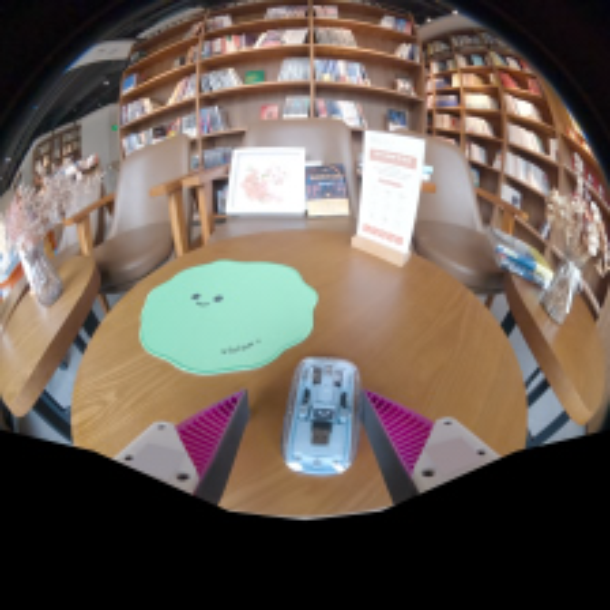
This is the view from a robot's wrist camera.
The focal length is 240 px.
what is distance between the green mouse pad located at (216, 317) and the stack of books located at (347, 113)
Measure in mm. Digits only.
1824
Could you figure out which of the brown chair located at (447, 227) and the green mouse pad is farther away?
brown chair
